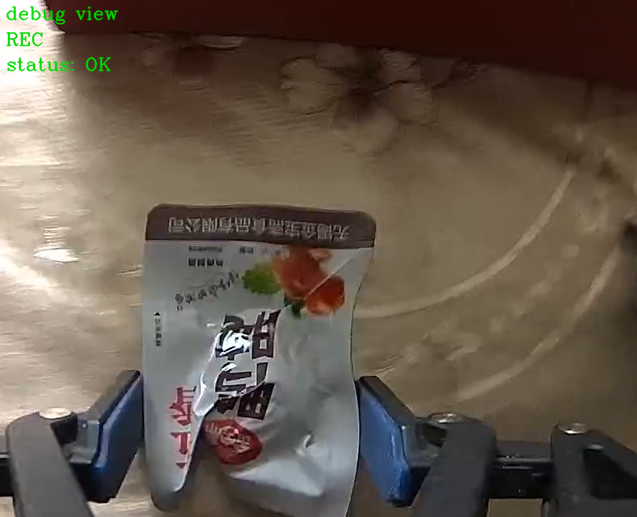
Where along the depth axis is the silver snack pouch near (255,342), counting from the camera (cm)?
It's roughly 14.6 centimeters from the lens.
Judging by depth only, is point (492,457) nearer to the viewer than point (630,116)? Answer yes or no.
Yes
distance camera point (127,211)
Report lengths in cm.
Roughly 17.6 centimeters from the viewpoint.
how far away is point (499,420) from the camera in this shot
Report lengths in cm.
16.9 centimeters from the camera.
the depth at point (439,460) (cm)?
Around 9.1 centimeters.
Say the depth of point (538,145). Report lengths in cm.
The depth is 20.4 centimeters.
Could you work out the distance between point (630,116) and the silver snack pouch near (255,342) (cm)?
Approximately 18.0 centimeters.
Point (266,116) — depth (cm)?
19.4 centimeters or so.
